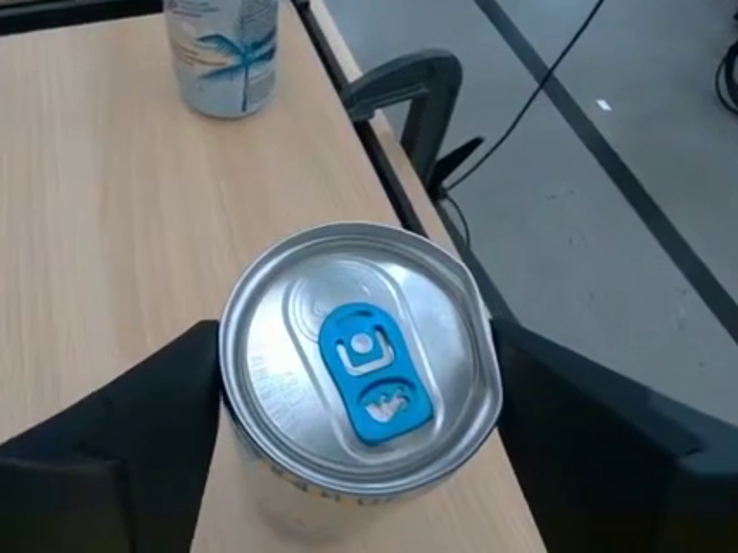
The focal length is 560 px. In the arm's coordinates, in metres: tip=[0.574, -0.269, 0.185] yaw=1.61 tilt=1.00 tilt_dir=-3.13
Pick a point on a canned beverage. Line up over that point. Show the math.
Canned beverage: pixel (360, 372)
Going straight down, the gripper lands at: (365, 341)
Error right in the picture: about -0.002 m
Error up in the picture: about -0.011 m
Picture right, in the arm's axes = (cos(yaw), sin(yaw)) = (cos(1.61), sin(1.61)) = (-0.039, 0.999)
Picture up, in the arm's axes = (-sin(yaw), cos(yaw)) = (-0.999, -0.039)
Move = error right * picture right + error up * picture up = -0.002 * (-0.039, 0.999) + (-0.011) * (-0.999, -0.039) = (0.011, -0.002) m
Goal = tip + move = (0.574, -0.269) + (0.011, -0.002) = (0.585, -0.271) m
Distance to move = sqrt(0.011^2 + (-0.002)^2) = 0.011 m
Lined up to begin with (within 0.02 m)? 0.011 < 0.02, so yes
